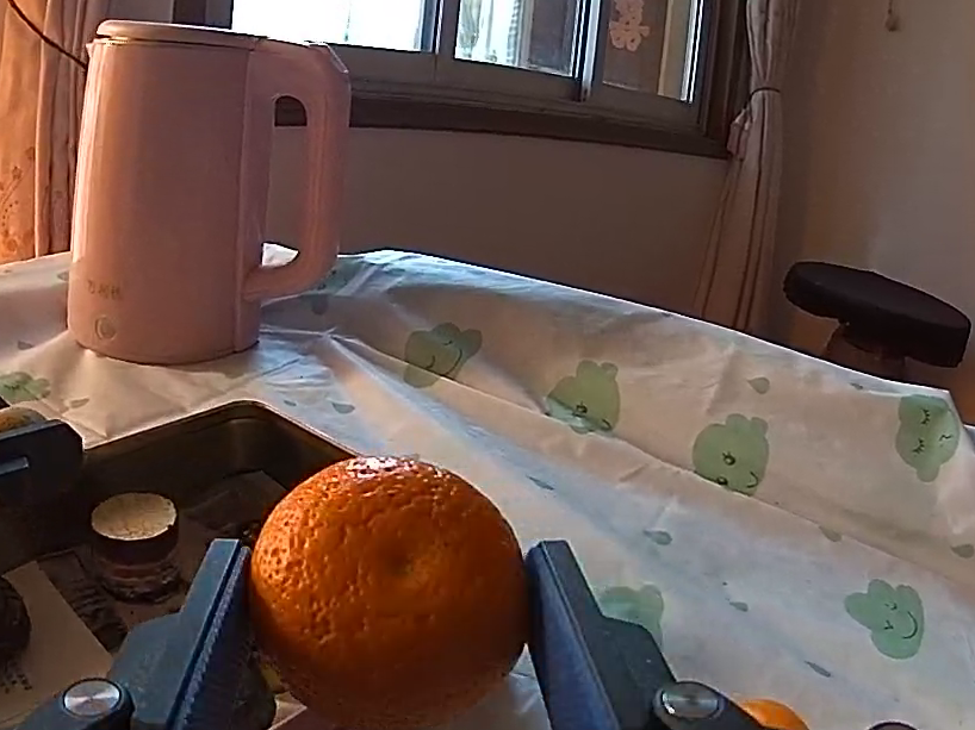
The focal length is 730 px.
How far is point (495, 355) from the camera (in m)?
0.45
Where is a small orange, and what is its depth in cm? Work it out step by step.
Position in the image: (385, 571)
Endpoints: (250, 593), (526, 593)
Span in the image = 526 - 250 = 276 px
Actual span ≈ 4.1 cm
Distance from the camera = focal length · actual span / span in the image = 730 · 4.1 / 276 = 10.8 cm
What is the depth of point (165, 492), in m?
0.30
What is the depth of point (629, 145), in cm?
183.8
